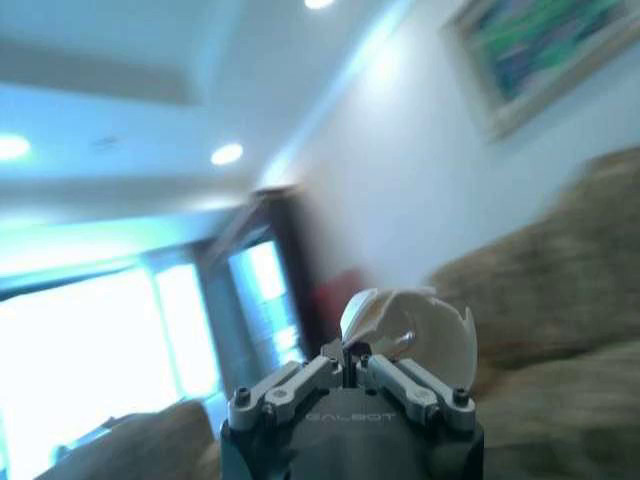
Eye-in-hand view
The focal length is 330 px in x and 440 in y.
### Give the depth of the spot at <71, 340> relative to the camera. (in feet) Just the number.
11.7

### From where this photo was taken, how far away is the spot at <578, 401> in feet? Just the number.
3.6

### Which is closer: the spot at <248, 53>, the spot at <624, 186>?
spot at <624, 186>

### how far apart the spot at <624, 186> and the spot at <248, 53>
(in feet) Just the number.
7.2

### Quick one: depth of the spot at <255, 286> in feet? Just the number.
10.8

